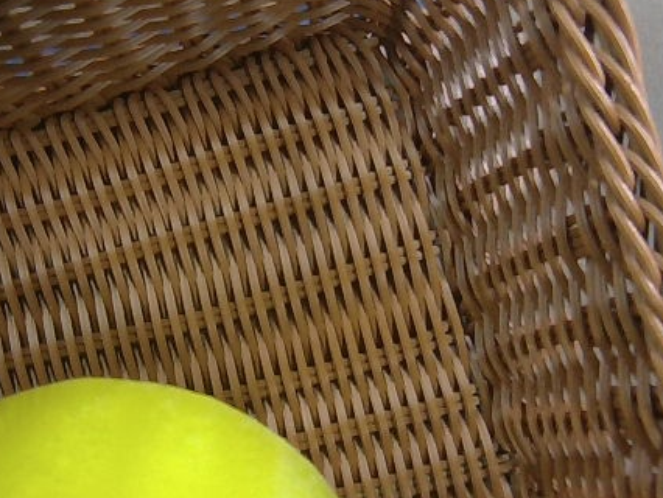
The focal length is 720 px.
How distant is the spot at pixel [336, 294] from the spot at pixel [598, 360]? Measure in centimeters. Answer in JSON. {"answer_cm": 7.7}
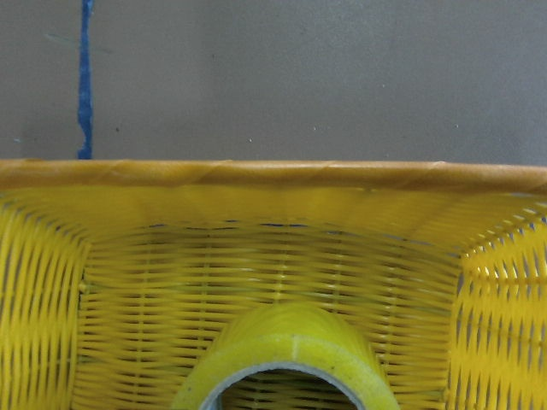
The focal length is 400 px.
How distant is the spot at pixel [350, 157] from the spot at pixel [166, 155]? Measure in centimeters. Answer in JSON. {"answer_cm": 11.1}
